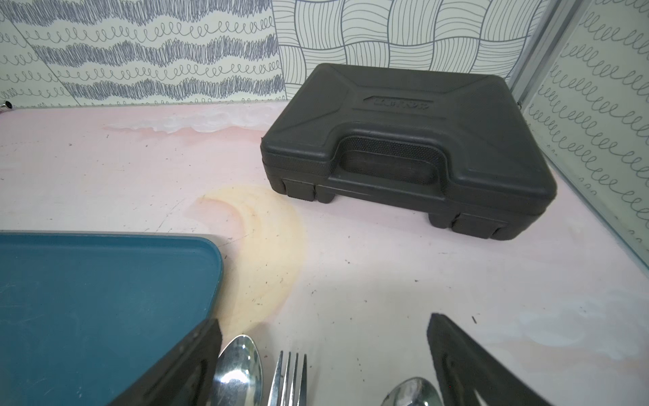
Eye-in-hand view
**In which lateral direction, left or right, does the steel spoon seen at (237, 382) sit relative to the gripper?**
left

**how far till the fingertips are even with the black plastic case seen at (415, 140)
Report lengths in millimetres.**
140

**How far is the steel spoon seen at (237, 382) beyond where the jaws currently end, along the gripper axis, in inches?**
0.4

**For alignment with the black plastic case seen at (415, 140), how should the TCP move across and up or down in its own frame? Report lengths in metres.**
right 0.082; up 0.042

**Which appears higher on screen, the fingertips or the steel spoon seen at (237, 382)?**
the fingertips

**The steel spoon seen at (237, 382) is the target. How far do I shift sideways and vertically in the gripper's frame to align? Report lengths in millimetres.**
left 49; down 59

